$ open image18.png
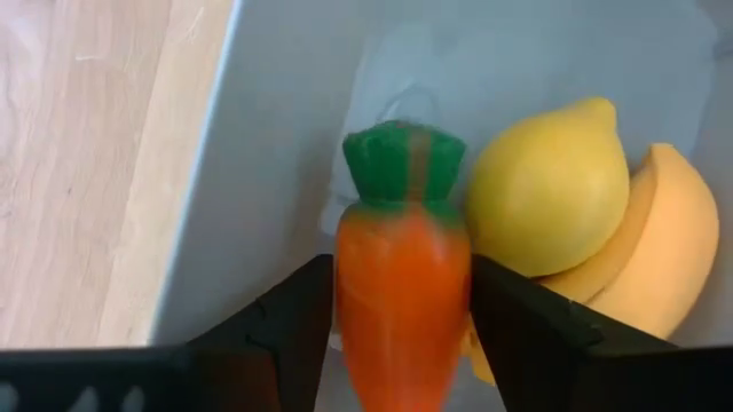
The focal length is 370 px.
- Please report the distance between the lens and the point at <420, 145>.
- 3.5 inches.
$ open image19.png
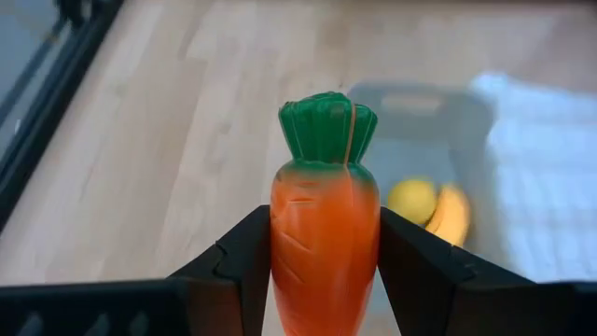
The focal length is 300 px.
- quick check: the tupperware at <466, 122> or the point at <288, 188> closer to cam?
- The point at <288, 188>.
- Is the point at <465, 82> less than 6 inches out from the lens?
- No.
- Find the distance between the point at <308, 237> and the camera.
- 3.4 inches.
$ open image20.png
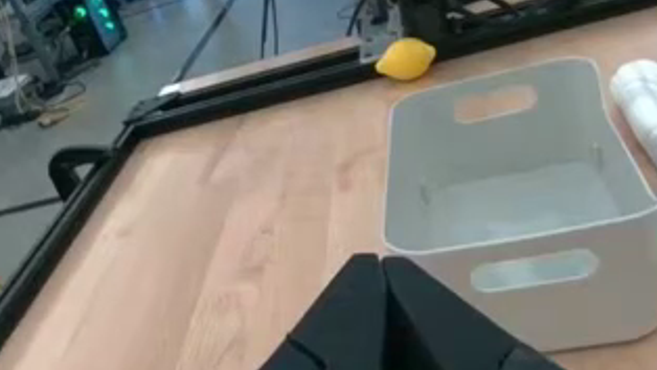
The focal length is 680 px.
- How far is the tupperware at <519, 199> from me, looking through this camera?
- 18.7 inches.
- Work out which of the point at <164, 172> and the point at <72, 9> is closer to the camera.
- The point at <164, 172>.
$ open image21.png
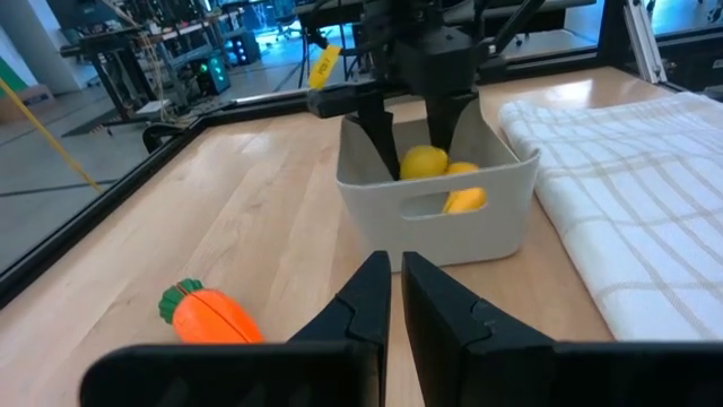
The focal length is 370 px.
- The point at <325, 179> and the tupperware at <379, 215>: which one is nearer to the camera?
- The tupperware at <379, 215>.
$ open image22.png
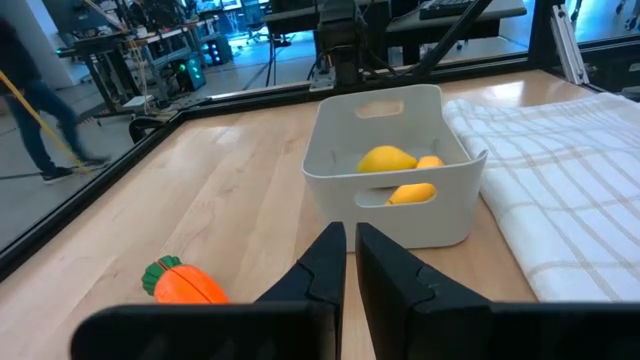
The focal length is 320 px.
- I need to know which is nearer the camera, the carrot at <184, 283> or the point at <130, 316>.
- The point at <130, 316>.
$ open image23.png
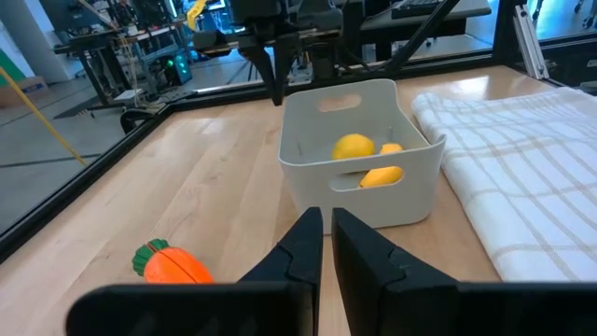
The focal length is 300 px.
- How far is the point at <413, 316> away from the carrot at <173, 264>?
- 9.1 inches.
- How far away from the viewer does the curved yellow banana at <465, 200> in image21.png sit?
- 9.4 inches.
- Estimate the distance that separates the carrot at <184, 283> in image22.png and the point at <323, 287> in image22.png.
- 8.3 inches.
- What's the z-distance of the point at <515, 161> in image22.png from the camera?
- 12.5 inches.
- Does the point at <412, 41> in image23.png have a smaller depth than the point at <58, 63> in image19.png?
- No.
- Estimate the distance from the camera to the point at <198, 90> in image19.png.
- 15.1 inches.
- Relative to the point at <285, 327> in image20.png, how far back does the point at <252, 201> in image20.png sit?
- 6.4 inches.
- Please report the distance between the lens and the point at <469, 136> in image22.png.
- 14.6 inches.
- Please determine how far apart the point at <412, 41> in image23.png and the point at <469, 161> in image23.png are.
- 15.6 inches.
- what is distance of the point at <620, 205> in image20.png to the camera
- 16.7 inches.
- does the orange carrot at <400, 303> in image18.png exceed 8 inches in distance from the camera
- No.
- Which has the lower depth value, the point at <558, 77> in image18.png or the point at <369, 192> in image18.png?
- The point at <369, 192> in image18.png.
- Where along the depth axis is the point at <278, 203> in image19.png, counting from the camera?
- 3.7 inches.
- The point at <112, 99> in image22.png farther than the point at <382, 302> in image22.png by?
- 141.7 inches.
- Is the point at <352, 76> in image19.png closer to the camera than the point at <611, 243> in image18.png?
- No.
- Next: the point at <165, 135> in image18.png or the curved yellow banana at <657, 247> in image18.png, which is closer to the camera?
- The curved yellow banana at <657, 247> in image18.png.
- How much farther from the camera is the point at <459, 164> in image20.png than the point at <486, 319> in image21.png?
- 17.3 inches.
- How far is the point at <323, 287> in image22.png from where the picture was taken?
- 2.5 inches.
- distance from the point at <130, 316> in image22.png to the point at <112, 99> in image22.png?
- 175.6 inches.
